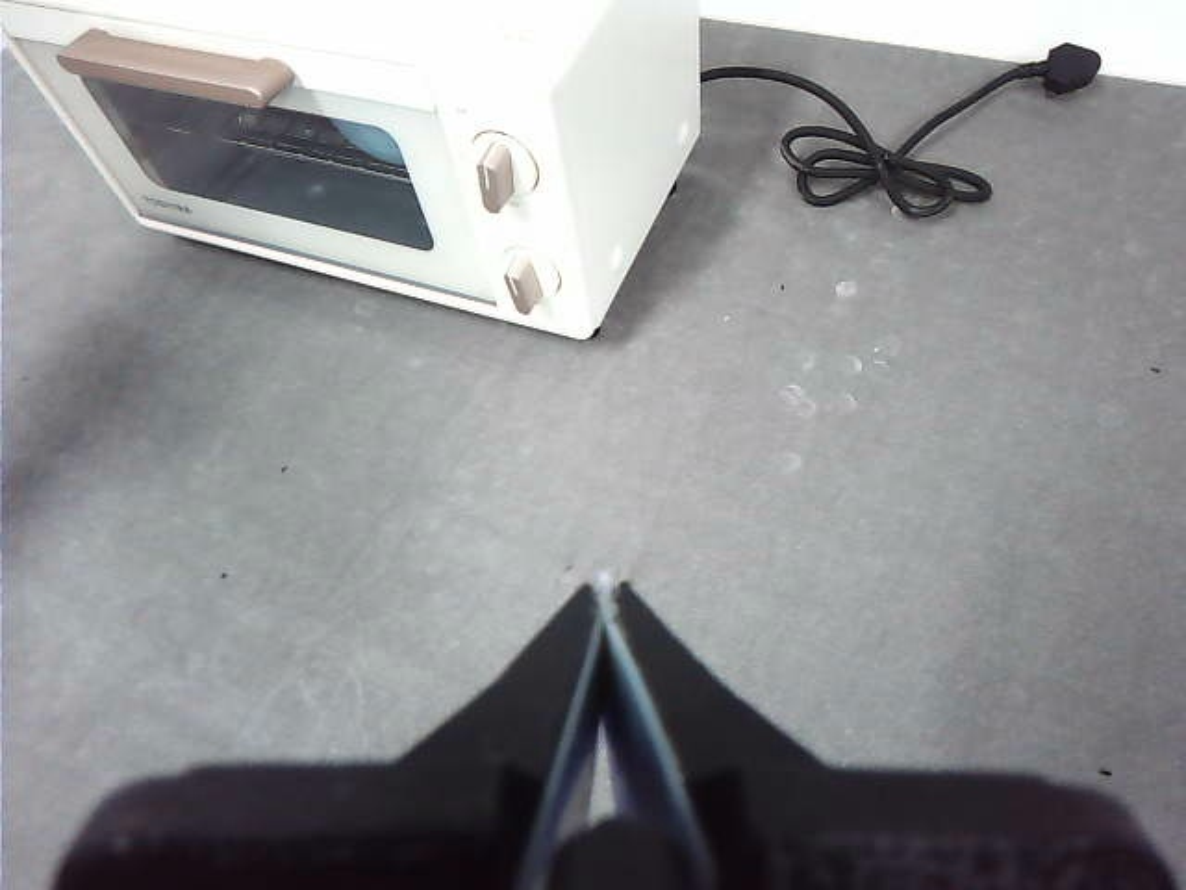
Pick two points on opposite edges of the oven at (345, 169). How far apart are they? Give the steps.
Actual size ≈ 38.9 cm
Endpoints: (97, 169), (681, 169)
Apparent size = 681 - 97 = 584 px
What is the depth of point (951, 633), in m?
0.423
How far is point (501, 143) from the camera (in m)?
0.401
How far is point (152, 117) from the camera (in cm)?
51.5
